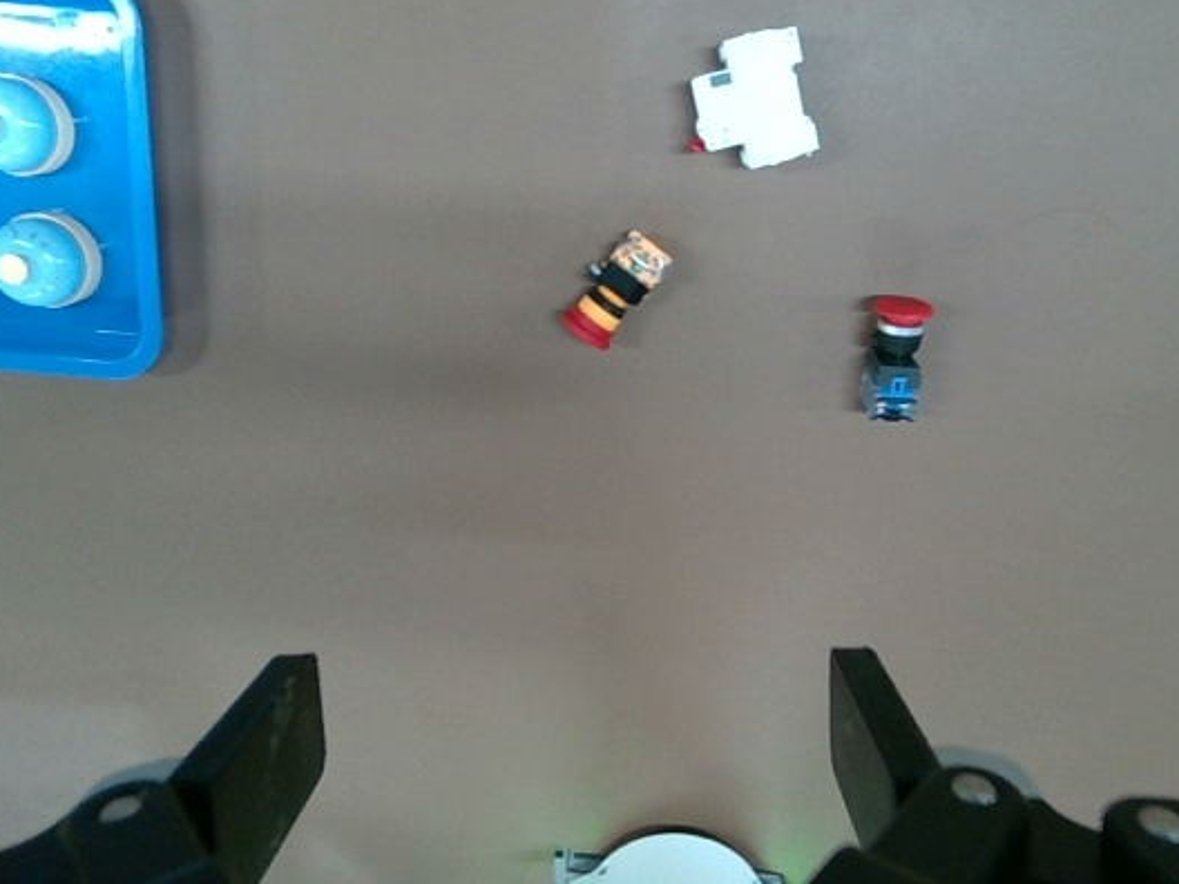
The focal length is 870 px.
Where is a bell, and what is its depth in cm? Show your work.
Position in the image: (16, 123)
Opposite edges: (14, 74), (14, 175)
Size in pixels = 175 − 74 = 101 px
True size ≈ 6.2 cm
Depth = focal length × true size ÷ size in pixels = 870 × 6.2 ÷ 101 = 53.4 cm
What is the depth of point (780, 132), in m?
0.518
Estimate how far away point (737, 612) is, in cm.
64.6
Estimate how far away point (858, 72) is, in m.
0.539
